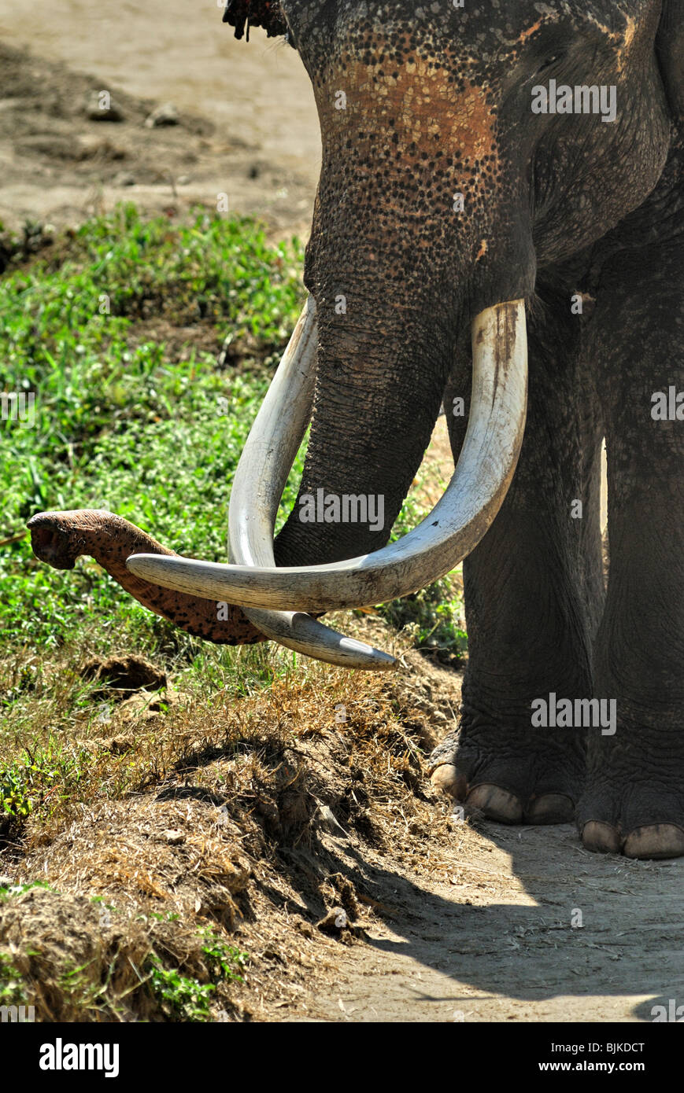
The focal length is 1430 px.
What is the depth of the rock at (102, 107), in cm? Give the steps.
Opposite edges: (84, 112), (123, 113)
Actual span ≈ 29.0 cm
Span in pixels = √((123 - 84)² + (113 - 112)²) = 39 px
Distance from the camera = focal length · actual span / span in pixels = 1430 · 29.0 / 39 = 1063.3 cm
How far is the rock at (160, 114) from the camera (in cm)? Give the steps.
Opposite edges: (145, 121), (179, 121)
Actual span ≈ 25.4 cm
Span in pixels = 179 - 145 = 34 px
Distance from the camera = focal length · actual span / span in pixels = 1430 · 25.4 / 34 = 1068.3 cm
